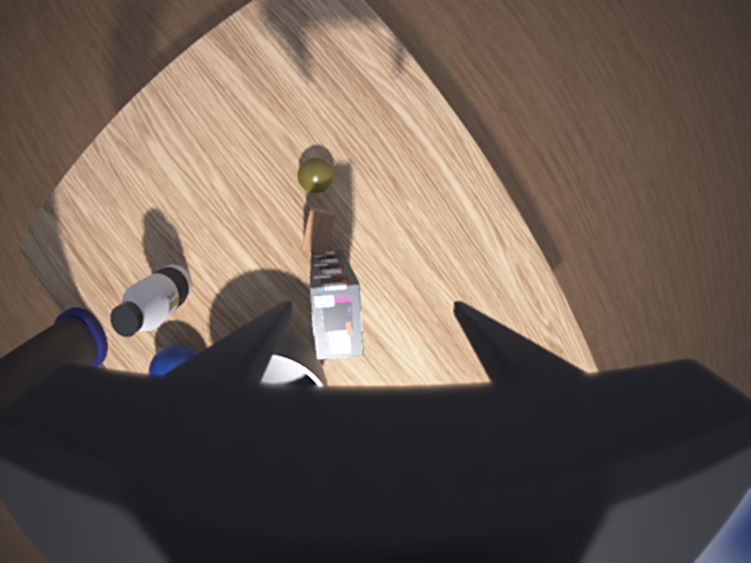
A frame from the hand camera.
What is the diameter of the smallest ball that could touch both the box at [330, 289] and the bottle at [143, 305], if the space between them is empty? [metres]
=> 0.147
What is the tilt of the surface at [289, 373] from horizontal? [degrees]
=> 0
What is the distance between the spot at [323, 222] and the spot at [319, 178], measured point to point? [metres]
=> 0.052
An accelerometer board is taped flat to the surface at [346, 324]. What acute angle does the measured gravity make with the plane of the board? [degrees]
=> 90
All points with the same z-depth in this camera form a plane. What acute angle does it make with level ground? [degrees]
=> 17
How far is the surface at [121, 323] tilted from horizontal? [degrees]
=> 0
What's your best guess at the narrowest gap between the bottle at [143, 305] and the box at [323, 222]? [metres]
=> 0.143
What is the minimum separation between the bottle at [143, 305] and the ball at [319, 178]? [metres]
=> 0.169
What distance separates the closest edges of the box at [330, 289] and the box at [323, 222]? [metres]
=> 0.005
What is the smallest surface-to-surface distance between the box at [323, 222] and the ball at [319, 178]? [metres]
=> 0.016
